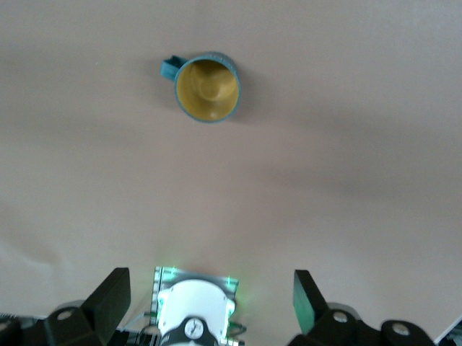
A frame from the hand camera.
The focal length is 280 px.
In a 180-degree rotated copy of this photo, is the gripper to the left of the handle near (170, 66)?

yes

Would a small move of the gripper to the camera's right take it farther from the handle near (170, 66)?

yes

